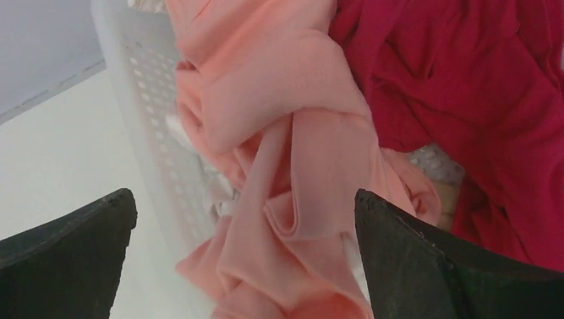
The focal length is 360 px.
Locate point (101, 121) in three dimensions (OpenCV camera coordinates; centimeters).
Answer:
(-18.8, -4.0, 36.4)

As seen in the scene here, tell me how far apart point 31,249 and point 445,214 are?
27.6 centimetres

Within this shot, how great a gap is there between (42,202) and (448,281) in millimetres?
393

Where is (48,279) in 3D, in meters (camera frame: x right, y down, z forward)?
(-0.059, 0.030, 0.086)

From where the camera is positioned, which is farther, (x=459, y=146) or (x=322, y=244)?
(x=459, y=146)

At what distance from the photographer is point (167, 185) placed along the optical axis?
227 millimetres

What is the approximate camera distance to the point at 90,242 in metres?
0.11

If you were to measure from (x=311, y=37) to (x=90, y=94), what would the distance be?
29.6 centimetres

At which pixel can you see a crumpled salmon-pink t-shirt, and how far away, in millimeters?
(280, 149), 178 millimeters

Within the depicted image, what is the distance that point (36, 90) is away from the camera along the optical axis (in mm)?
372

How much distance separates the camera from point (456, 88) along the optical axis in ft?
0.80

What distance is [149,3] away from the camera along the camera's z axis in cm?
27.6

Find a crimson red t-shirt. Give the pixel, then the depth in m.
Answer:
(476, 82), 0.239 m

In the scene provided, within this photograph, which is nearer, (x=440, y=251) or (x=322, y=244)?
(x=440, y=251)

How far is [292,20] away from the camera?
181 mm

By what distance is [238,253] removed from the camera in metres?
0.17

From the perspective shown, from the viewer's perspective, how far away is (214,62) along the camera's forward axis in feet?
0.66

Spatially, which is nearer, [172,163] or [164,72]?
[172,163]

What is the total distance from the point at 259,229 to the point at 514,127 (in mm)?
170
